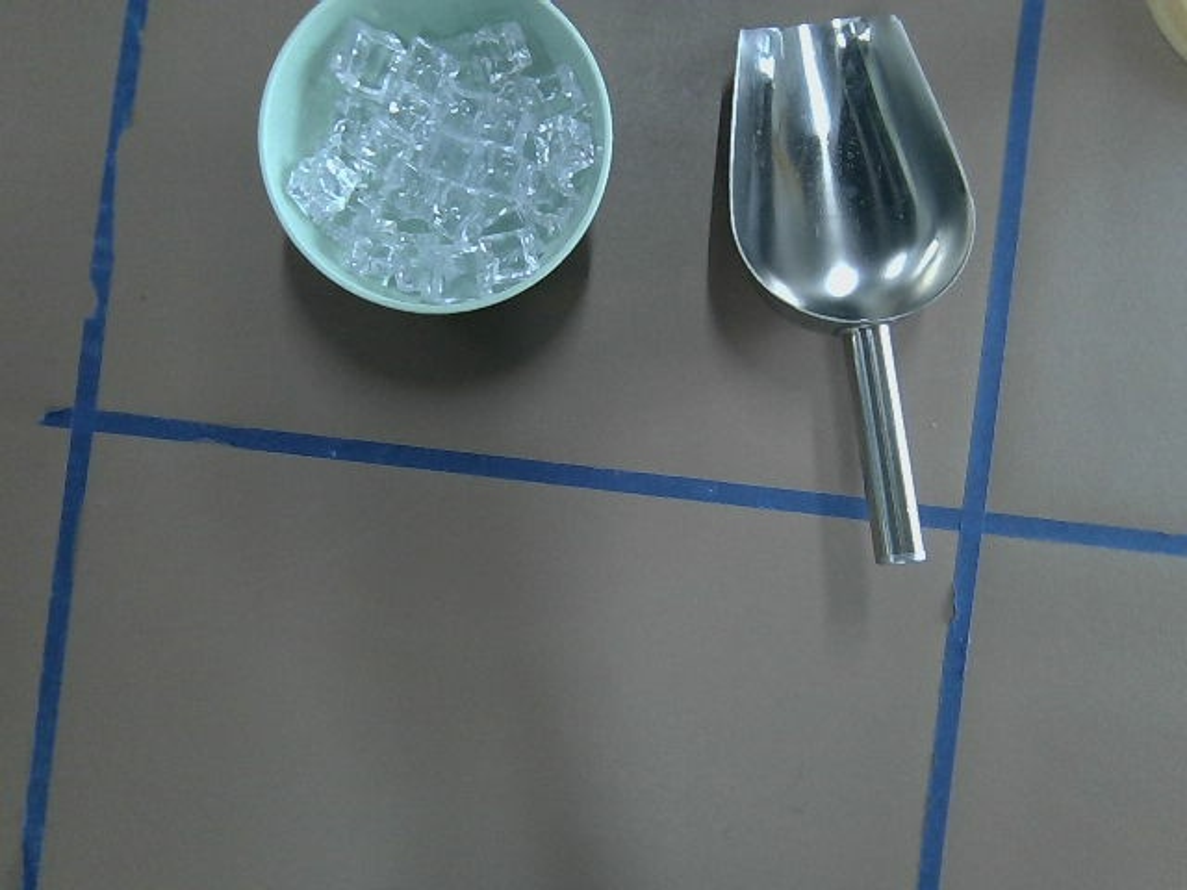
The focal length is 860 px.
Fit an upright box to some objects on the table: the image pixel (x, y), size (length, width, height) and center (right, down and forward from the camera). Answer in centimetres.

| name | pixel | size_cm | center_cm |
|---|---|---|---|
| metal scoop | [852, 206] | [22.9, 9.4, 5.5] | [10.8, -7.0, 35.9] |

